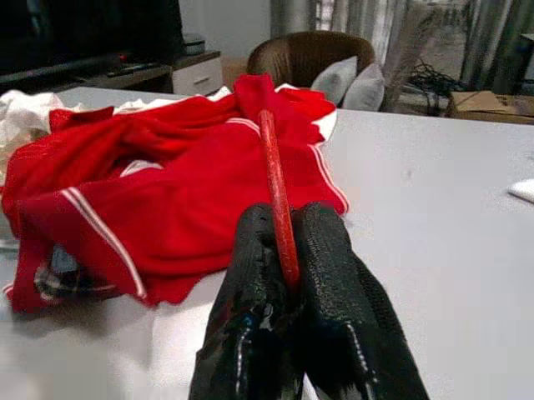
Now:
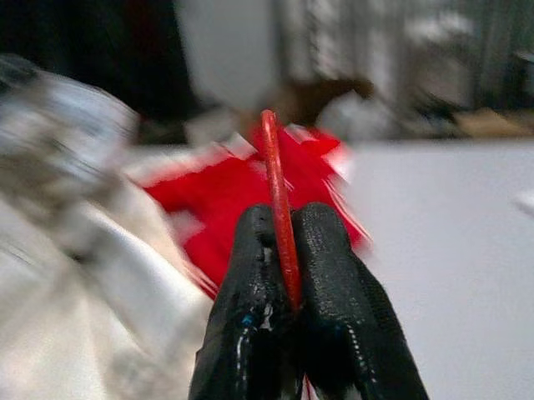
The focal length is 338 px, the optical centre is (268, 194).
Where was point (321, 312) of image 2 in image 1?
on the gripper
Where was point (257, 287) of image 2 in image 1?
on the gripper
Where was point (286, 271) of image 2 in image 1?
on the gripper
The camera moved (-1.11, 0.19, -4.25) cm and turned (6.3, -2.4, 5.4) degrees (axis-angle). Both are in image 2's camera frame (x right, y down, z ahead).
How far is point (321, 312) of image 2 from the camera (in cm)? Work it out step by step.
In image 1: it moves with the camera, so can't triangulate
Depth by eye ≈ 5.6 cm
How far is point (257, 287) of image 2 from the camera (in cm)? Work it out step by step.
In image 1: it moves with the camera, so can't triangulate
Depth by eye ≈ 6.0 cm
